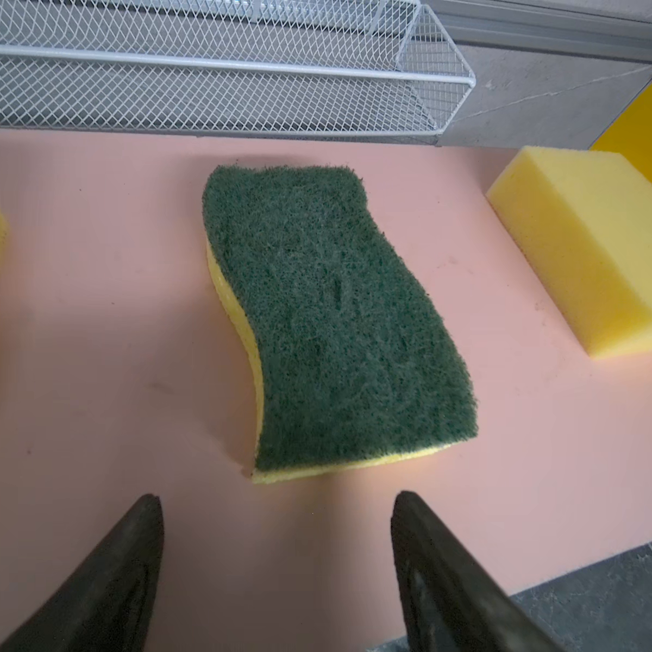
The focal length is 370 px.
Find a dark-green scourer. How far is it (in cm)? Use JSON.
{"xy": [333, 327], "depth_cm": 11.5}
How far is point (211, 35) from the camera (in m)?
0.306
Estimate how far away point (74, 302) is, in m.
0.128
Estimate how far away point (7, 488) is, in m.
0.097
